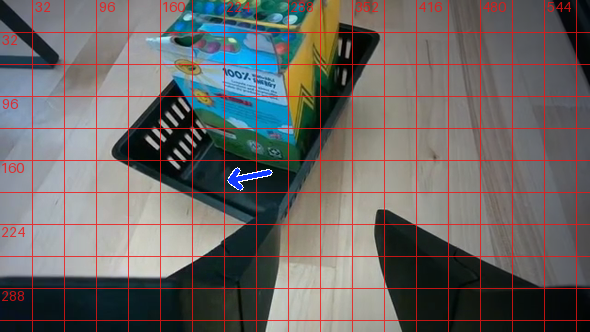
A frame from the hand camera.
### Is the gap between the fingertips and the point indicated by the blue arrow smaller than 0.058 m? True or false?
false

